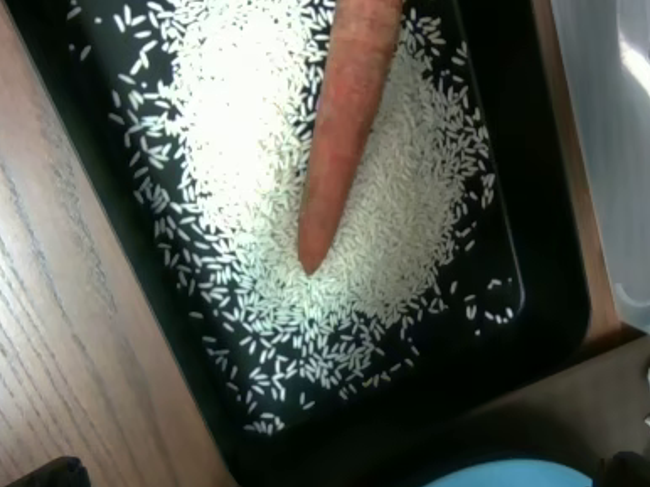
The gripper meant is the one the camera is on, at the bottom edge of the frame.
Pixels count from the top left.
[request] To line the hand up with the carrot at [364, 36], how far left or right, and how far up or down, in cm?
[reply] Right: 1.0 centimetres, up: 6.8 centimetres
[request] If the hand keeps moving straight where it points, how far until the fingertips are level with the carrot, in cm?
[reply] 16.7 centimetres
